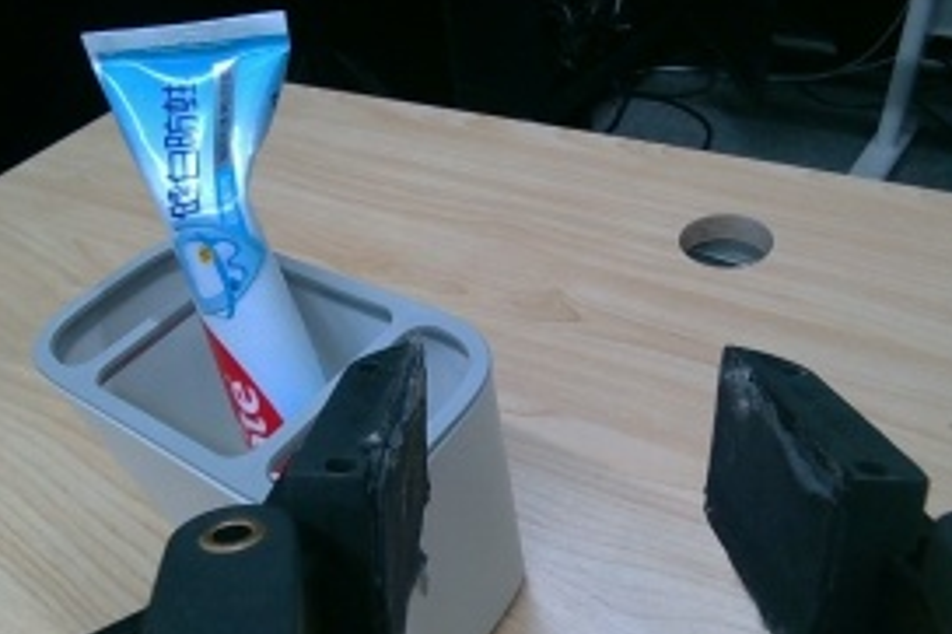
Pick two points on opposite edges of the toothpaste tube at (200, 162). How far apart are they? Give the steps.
True size ≈ 11.1 cm
Edge pixels: (185, 25), (228, 401)
Size in pixels = √((228 - 185)² + (401 - 25)²) = 378 px
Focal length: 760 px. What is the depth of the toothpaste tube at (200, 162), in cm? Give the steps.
Depth = focal length × true size / size in pixels = 760 × 11.1 / 378 = 22.3 cm
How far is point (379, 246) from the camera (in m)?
0.455
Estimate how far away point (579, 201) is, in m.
0.459
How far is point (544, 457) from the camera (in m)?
0.326
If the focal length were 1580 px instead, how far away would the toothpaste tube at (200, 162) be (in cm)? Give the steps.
Depth = focal length × true size / size in pixels = 1580 × 11.1 / 378 = 46.4 cm
